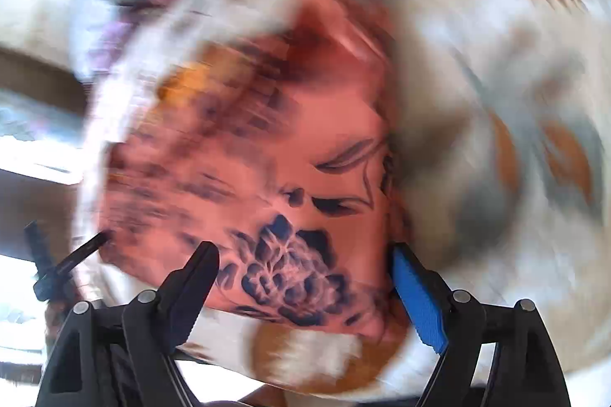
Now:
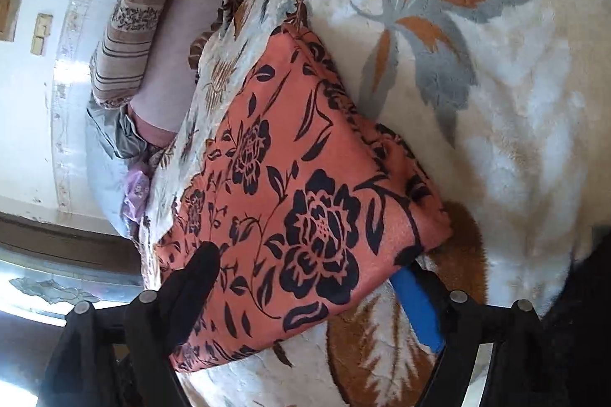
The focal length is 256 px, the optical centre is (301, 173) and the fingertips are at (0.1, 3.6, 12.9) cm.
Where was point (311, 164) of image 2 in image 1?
[321, 218]
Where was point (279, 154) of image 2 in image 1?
[287, 157]
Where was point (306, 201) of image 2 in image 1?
[290, 239]
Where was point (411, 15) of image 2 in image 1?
[507, 122]
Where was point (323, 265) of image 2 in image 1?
[283, 299]
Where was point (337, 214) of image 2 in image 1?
[324, 284]
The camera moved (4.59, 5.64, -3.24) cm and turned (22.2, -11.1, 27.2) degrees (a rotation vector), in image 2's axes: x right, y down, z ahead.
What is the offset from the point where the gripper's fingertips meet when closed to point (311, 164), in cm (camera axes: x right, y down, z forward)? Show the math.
Same point in image 1: (321, 218)
Lens distortion: small
Without the rotation = (321, 218) rotated by (-22.2, 11.1, -27.2) degrees = (427, 303)
Shift in y = 303 - 164 = 139 px
Pixels from centre = 303 - 173 = 130 px
Depth = (focal length · move down - pixels from centre · move ahead) / shift = (256 · 5.64 - 130 · (-3.24)) / 139 = (1443.84 - (-421.2)) / 139 = 1865.04 / 139 = 13.4 cm
Right of the camera = (x - centre x) · depth / focal length = (311 - 301) · 13.4 / 256 = 0.5 cm
Down from the camera = (y - centre y) · depth / focal length = (164 - 173) · 13.4 / 256 = -0.5 cm
From the fingertips = (right, down, depth) - fingertips = (0.5, -0.5, 13.4) - (0.1, 3.6, 12.9) = (0.4, -4.1, 0.5) cm
Is that point where the fingertips would close? no
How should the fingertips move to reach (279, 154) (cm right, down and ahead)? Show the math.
Same point in image 1: (287, 157)
Lens distortion: small
Without the rotation = (287, 157) rotated by (-22.2, 11.1, -27.2) degrees = (354, 253)
Shift in y = 253 - 154 = 99 px
Pixels from centre = 253 - 173 = 80 px
Depth = (focal length · move down - pixels from centre · move ahead) / shift = (256 · 5.64 - 80 · (-3.24)) / 99 = (1443.84 - (-259.2)) / 99 = 1703.04 / 99 = 17.2 cm
Right of the camera = (x - centre x) · depth / focal length = (279 - 301) · 17.2 / 256 = -1.5 cm
Down from the camera = (y - centre y) · depth / focal length = (154 - 173) · 17.2 / 256 = -1.3 cm
From the fingertips = (right, down, depth) - fingertips = (-1.5, -1.3, 17.2) - (0.1, 3.6, 12.9) = (-1.6, -4.9, 4.3) cm
Is that point where the fingertips would close? no
